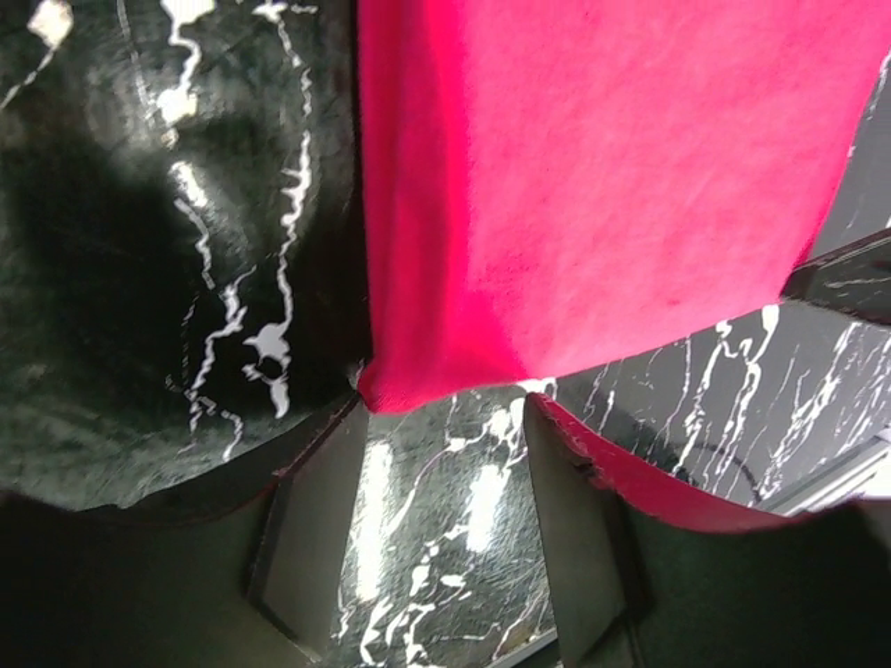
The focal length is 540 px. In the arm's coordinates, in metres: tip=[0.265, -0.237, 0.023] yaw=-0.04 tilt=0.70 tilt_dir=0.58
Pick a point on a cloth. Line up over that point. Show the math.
Cloth: pixel (602, 177)
Spot straight below the gripper: (410, 383)
Gap right in the image ≈ 0.051 m
Gap up in the image ≈ 0.058 m
Image right, in the arm's axes = (cos(yaw), sin(yaw)) = (cos(-0.04), sin(-0.04)) = (0.999, -0.040)
Image up, in the arm's axes = (-sin(yaw), cos(yaw)) = (0.040, 0.999)
Move = gap right · image right + gap up · image up = 0.051 · (0.999, -0.040) + 0.058 · (0.040, 0.999) = (0.053, 0.056) m
Goal = tip + move = (0.265, -0.237) + (0.053, 0.056) = (0.318, -0.181) m
Distance to move = √(0.053² + 0.056²) = 0.077 m
Lined up already (within 0.02 m)? 0.077 ≥ 0.02, so no
